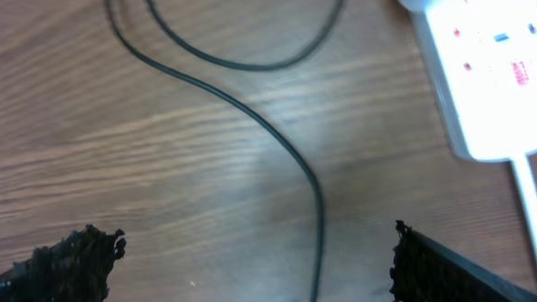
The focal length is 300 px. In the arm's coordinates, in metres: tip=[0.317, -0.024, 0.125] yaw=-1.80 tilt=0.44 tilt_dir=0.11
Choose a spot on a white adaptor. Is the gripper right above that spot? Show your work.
White adaptor: pixel (476, 10)
Where the gripper would land: (284, 180)
Gap right in the image ≈ 0.118 m
Gap up in the image ≈ 0.112 m
Image right, in the arm's axes = (cos(yaw), sin(yaw)) = (cos(-1.80), sin(-1.80)) = (-0.227, -0.974)
Image up, in the arm's axes = (-sin(yaw), cos(yaw)) = (0.974, -0.227)
Move = gap right × image right + gap up × image up = 0.118 × (-0.227, -0.974) + 0.112 × (0.974, -0.227) = (0.082, -0.140) m
Goal = tip + move = (0.317, -0.024) + (0.082, -0.140) = (0.399, -0.164) m
Distance to move = √(0.082² + (-0.140)²) = 0.162 m
Lined up (within 0.02 m)? 0.162 ≥ 0.02, so no
